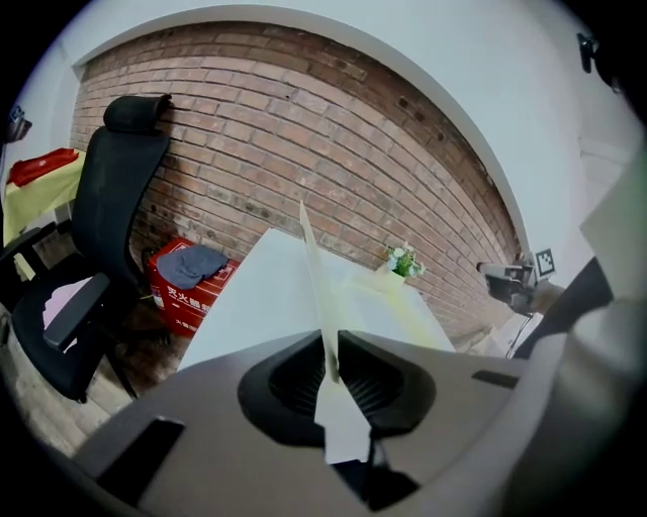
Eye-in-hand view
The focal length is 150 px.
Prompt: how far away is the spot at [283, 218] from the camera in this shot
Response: about 0.556 meters

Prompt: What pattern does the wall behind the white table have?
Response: Rows of bricks

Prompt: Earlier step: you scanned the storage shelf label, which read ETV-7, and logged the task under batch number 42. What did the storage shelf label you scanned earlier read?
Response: ETV-7

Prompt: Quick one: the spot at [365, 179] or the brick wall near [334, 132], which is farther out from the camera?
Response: the spot at [365, 179]

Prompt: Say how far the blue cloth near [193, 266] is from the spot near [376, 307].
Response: about 0.668 meters

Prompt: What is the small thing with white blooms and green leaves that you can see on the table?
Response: A small potted plant

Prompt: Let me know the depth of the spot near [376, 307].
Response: about 0.475 meters

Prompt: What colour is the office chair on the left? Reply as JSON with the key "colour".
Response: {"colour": "black"}

